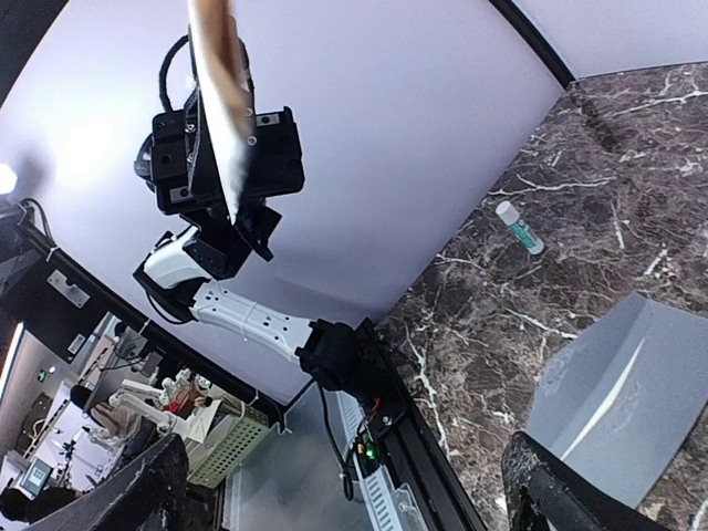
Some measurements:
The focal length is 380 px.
[request] Suppose the planner mirrors the frame horizontally. Which side, right or left, holds the envelope?
[reply] left
[request] With 12 o'clock as straight ahead, which is closer to the direction of the envelope for a viewer in front of the camera looking back at it: 9 o'clock or 3 o'clock?
[reply] 9 o'clock
